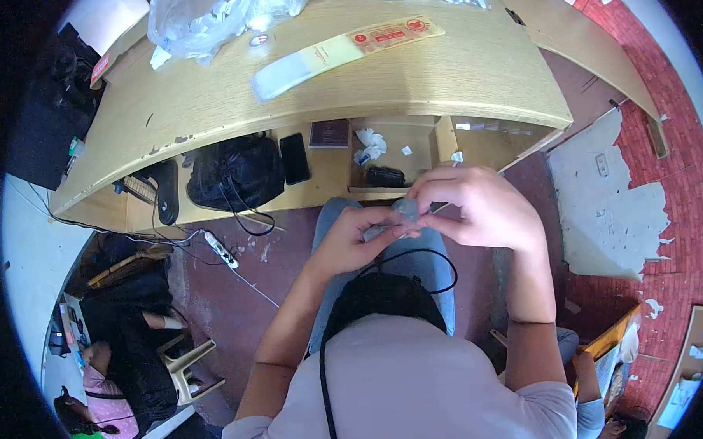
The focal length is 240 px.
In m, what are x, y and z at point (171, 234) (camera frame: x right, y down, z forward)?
(-1.138, 0.087, 1.184)

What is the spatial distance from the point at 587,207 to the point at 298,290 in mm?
1606

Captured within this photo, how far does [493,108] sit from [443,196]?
15.0cm

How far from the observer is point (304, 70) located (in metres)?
0.243

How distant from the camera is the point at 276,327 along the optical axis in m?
0.312

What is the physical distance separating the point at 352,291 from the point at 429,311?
15.3 centimetres

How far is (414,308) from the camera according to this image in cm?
41.1

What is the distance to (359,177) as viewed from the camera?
0.707 meters

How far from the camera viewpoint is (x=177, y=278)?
1.238 metres

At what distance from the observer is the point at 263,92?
24.5 centimetres

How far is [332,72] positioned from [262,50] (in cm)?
12.9

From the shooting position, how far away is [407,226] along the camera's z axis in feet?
0.973

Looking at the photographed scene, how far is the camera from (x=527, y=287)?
0.751ft

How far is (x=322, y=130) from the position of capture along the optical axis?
0.754 m

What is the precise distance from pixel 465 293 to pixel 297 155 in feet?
3.426

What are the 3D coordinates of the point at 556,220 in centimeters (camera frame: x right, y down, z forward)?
(142.7, -0.2, 121.5)

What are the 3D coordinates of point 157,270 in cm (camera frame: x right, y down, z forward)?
(-133.5, 33.1, 120.0)
